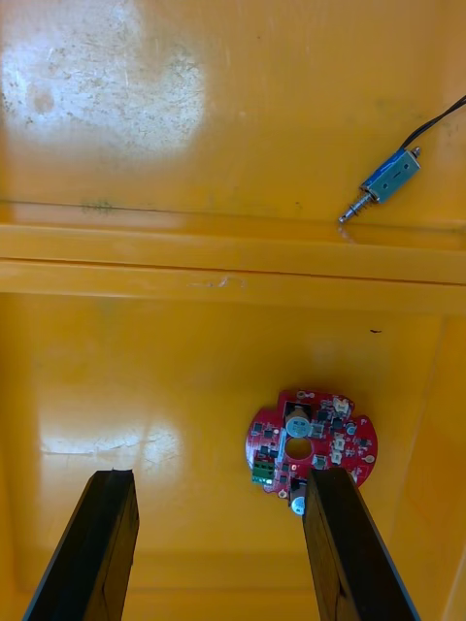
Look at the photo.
- distance camera to pixel (x=245, y=30) (metres): 0.202
- lens-to-pixel (x=44, y=196) distance (metres): 0.222
- pixel (x=415, y=203) depth estimate (metres): 0.232
- sensor-to-pixel (x=335, y=184) distance (metres): 0.227
